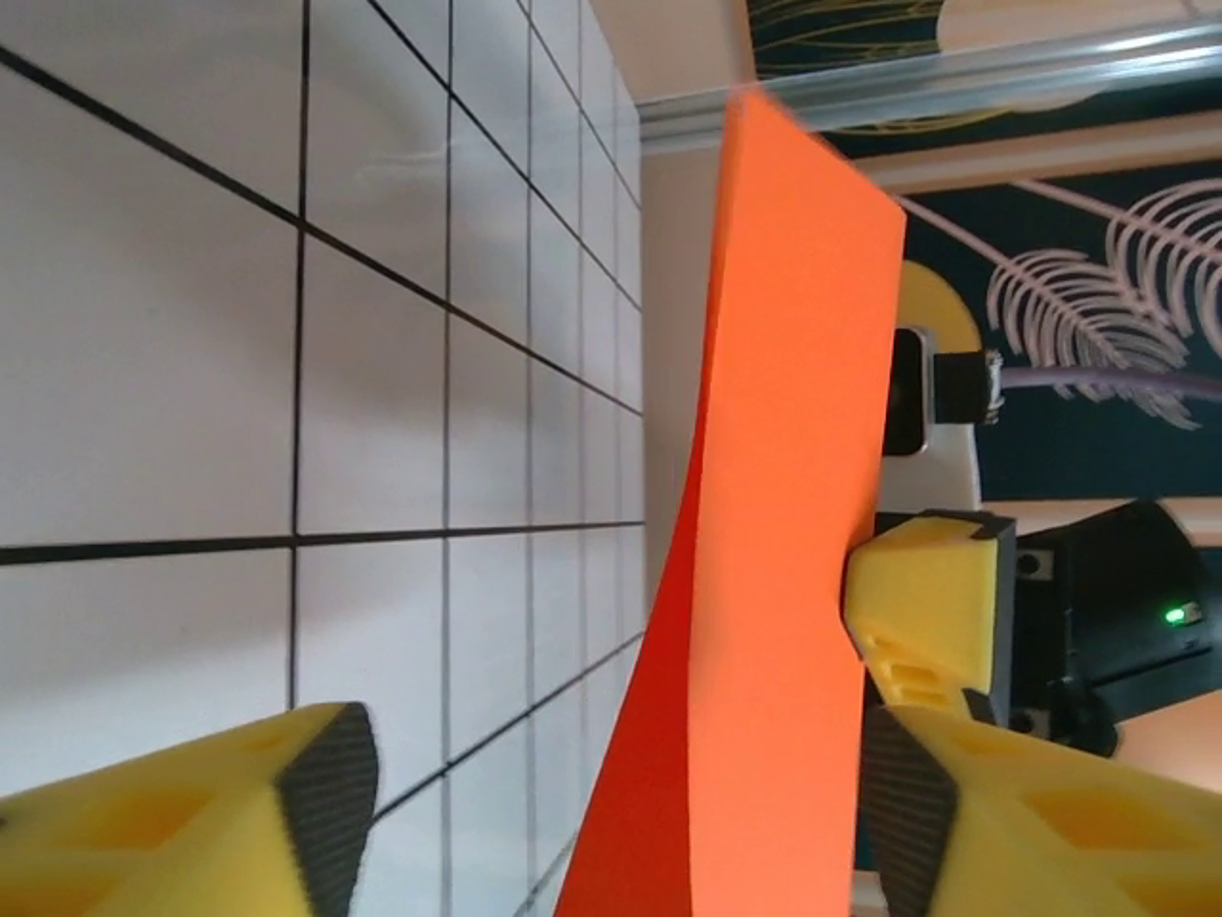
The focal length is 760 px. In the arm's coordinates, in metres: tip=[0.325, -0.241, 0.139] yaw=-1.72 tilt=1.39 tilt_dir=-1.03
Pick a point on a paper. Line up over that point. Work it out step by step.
Paper: at (785, 574)
Spot straight below the gripper: left of the image
Error right in the image ≈ 0.059 m
Error up in the image ≈ 0.024 m
Image right, in the arm's axes = (cos(yaw), sin(yaw)) = (cos(-1.72), sin(-1.72)) = (-0.149, -0.989)
Image up, in the arm's axes = (-sin(yaw), cos(yaw)) = (0.989, -0.149)
Move = error right × image right + error up × image up = 0.059 × (-0.149, -0.989) + 0.024 × (0.989, -0.149) = (0.015, -0.062) m
Target = tip + move = (0.325, -0.241) + (0.015, -0.062) = (0.340, -0.303) m
Length of the move = √(0.015² + (-0.062)²) = 0.064 m
Already lined up (within 0.02 m)? 0.064 ≥ 0.02, so no
